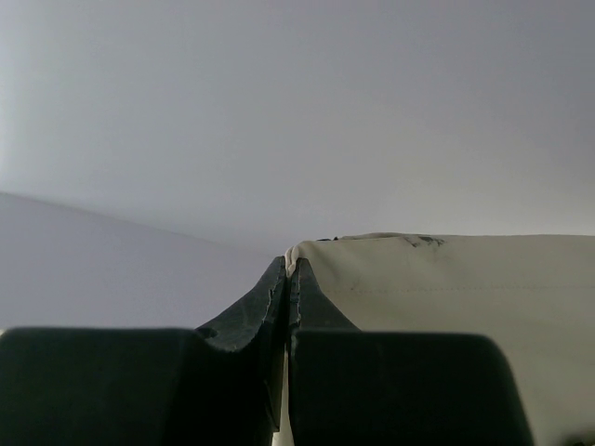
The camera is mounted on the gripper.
pixel (331, 267) depth (from camera):
0.16 m
pixel (46, 212) distance from viewpoint:
0.76 m
pixel (351, 276) depth:
0.16 m
